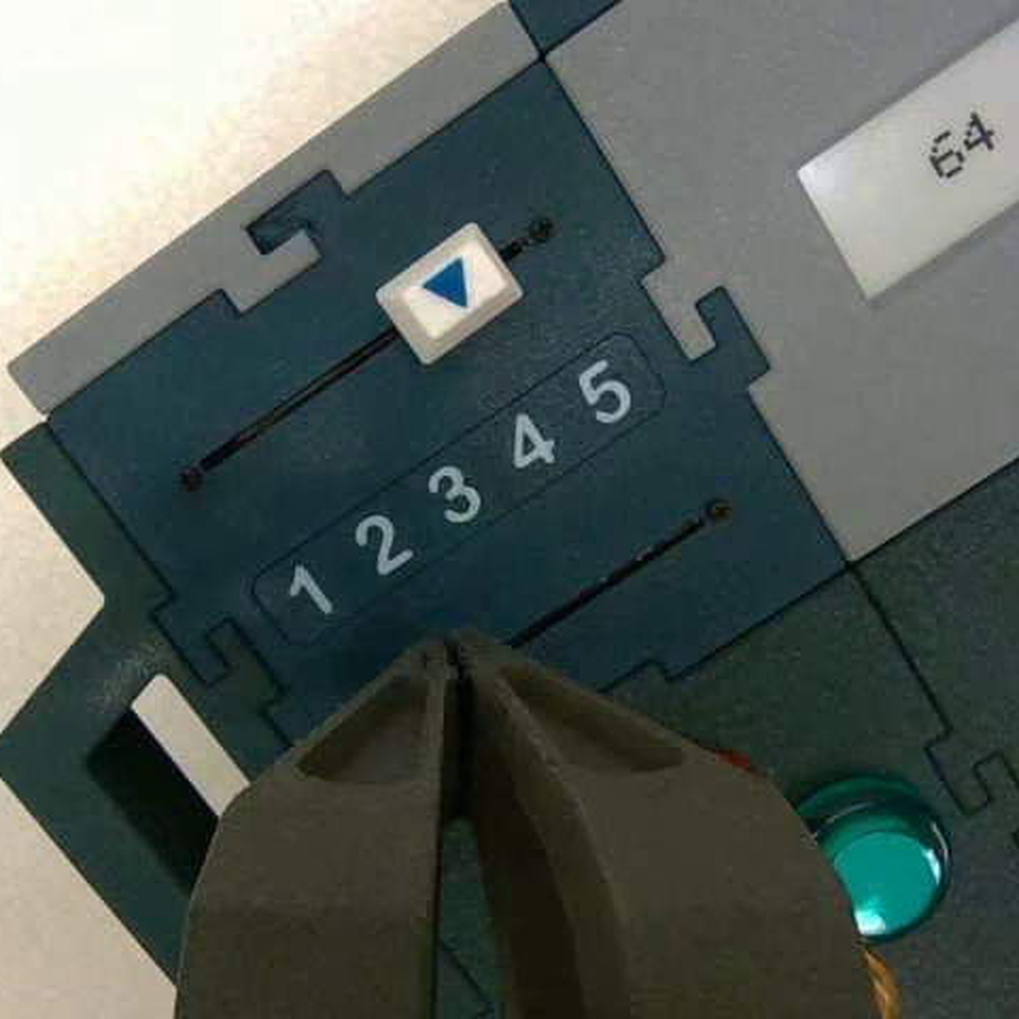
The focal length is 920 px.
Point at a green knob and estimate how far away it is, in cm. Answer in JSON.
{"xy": [871, 822], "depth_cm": 16.4}
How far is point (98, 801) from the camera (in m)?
0.168
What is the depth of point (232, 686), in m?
0.164
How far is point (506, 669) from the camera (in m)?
0.119
